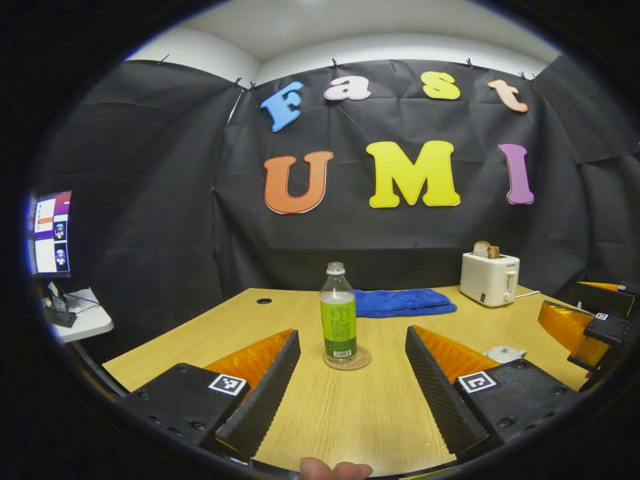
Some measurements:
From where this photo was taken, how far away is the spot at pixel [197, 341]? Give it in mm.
around 375 mm
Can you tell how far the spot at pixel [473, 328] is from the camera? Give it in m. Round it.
around 0.34 m
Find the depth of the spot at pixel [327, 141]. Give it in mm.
around 789 mm
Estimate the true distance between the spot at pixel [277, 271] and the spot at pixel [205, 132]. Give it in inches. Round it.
around 34 in
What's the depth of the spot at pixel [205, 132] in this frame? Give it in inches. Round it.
around 32 in
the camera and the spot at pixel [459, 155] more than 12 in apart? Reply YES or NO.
YES
